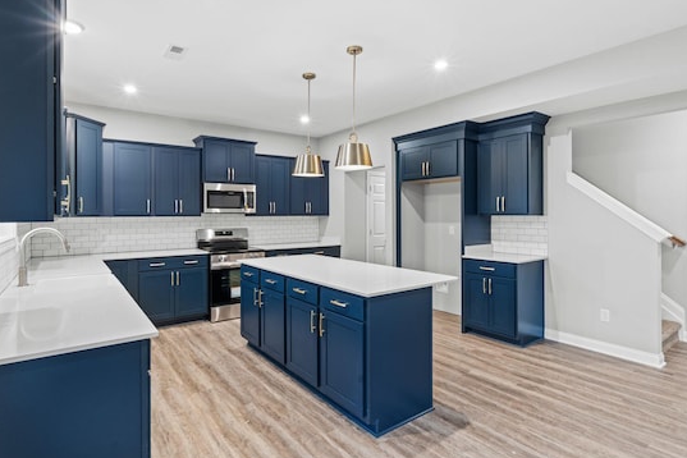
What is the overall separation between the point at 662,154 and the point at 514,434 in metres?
4.10

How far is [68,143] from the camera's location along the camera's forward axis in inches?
152

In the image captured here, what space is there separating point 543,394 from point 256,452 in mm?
2204

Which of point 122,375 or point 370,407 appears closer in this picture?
point 122,375

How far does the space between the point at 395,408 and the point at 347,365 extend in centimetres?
42

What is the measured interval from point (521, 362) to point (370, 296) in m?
2.23

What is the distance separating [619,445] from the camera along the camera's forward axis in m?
2.53

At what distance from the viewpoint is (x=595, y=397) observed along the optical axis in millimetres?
3171

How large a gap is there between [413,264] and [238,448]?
3790mm

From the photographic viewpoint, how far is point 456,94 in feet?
15.0

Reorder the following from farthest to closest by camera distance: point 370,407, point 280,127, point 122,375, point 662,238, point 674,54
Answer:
1. point 280,127
2. point 662,238
3. point 674,54
4. point 370,407
5. point 122,375

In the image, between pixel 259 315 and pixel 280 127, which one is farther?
pixel 280 127

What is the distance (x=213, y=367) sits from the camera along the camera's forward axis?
3.60 m

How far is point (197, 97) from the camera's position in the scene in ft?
15.0

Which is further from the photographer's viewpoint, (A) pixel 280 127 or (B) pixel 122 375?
(A) pixel 280 127

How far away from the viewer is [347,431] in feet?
8.53

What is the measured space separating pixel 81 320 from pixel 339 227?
4.96m

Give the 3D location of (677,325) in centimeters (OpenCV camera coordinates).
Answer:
(360, 103, 455)

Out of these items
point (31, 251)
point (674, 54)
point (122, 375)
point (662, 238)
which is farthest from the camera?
point (31, 251)

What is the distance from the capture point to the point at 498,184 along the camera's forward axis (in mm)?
4587

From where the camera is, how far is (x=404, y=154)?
17.4 feet

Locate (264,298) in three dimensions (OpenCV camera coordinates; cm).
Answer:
(-74, 64, 365)

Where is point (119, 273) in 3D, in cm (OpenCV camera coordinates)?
(-262, 51, 453)
